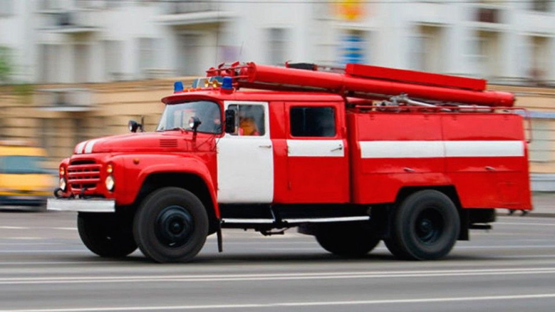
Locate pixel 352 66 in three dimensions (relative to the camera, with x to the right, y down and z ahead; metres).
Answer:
(1.03, -1.23, 15.91)

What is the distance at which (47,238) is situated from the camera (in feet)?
68.2

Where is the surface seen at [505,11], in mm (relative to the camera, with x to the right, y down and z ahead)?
(9181, -5807, 46625)

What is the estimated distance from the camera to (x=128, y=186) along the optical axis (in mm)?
13586

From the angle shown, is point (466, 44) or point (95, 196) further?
point (466, 44)

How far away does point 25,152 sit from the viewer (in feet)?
107

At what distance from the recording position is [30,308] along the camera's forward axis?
9.38 meters

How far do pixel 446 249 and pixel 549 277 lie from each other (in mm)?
2800

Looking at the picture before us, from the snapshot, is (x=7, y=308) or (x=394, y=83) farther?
(x=394, y=83)

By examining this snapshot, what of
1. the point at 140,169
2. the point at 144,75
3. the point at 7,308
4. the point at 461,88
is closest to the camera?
the point at 7,308

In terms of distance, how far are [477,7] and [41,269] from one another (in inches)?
1381

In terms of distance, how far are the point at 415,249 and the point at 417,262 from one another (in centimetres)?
21

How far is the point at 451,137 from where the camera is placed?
51.8 ft

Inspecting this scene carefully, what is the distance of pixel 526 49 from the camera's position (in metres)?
47.3

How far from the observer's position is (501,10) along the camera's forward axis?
46.4m

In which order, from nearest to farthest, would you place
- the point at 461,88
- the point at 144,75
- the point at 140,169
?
the point at 140,169 → the point at 461,88 → the point at 144,75

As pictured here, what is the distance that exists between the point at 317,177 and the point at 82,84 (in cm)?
3148

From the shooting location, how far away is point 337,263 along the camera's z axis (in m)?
15.0

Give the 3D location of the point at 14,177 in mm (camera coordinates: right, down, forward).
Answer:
(-7239, 581, 31906)

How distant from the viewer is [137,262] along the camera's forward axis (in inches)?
563

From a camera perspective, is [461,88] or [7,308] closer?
[7,308]

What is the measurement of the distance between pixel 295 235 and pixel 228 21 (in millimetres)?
20301

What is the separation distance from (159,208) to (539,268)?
15.4 feet
